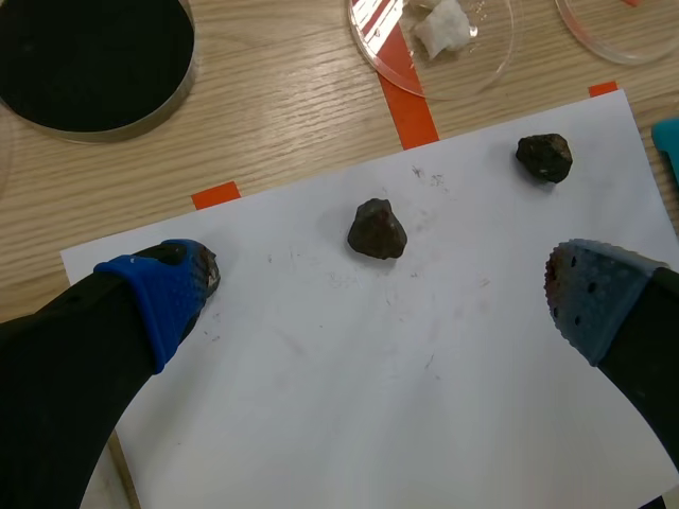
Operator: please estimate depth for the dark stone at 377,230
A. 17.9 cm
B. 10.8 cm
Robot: A
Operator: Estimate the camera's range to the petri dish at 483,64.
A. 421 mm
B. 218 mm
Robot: B
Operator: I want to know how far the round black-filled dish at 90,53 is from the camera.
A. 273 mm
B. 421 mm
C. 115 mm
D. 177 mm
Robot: D
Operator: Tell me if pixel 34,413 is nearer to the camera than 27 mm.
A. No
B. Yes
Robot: A
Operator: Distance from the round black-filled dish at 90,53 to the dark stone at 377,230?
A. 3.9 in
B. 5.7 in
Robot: B
